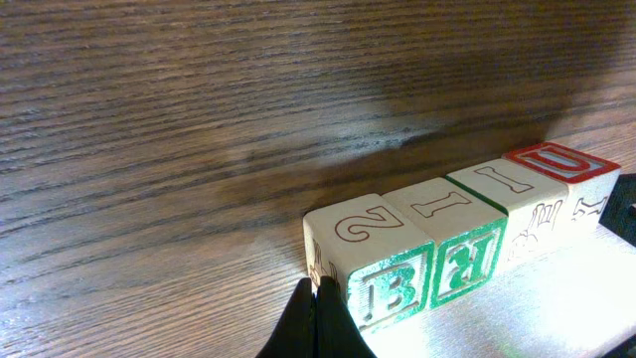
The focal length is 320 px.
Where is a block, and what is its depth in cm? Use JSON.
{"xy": [462, 223], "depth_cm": 9.8}
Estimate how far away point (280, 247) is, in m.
0.110
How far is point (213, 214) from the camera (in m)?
0.095
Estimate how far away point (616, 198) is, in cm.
13.0
